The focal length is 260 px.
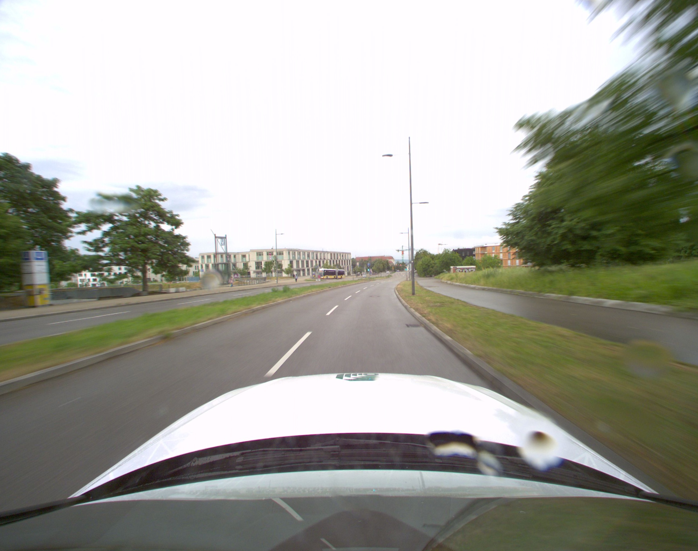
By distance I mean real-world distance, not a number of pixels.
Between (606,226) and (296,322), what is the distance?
7766 mm

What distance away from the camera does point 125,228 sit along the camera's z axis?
24.1m

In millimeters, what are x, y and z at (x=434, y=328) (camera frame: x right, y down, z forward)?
(2095, 1412, 6820)

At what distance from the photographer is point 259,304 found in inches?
490

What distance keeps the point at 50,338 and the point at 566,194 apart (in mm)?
9953

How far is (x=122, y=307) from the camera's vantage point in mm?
14949

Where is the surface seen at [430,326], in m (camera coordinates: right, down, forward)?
(2.11, 1.44, 7.22)

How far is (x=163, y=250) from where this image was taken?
2630cm

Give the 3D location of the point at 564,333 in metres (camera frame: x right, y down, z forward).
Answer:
(4.42, 1.23, 5.48)

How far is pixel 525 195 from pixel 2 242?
86.9 feet

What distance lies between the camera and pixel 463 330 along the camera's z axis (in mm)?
6427

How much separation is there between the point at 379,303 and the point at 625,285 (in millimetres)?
9580

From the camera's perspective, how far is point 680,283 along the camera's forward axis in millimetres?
7434

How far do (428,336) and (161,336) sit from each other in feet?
21.2

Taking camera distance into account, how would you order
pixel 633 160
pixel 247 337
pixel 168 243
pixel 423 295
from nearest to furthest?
pixel 633 160
pixel 247 337
pixel 423 295
pixel 168 243

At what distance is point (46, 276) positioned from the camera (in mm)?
17910

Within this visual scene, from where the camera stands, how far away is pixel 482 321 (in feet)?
24.0

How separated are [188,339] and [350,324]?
14.2 ft

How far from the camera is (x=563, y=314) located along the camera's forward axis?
25.2 feet

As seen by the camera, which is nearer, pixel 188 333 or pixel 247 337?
pixel 247 337

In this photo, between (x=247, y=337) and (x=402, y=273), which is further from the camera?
(x=402, y=273)

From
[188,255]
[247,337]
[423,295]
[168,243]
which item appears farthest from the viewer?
[188,255]

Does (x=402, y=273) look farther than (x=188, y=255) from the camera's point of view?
Yes
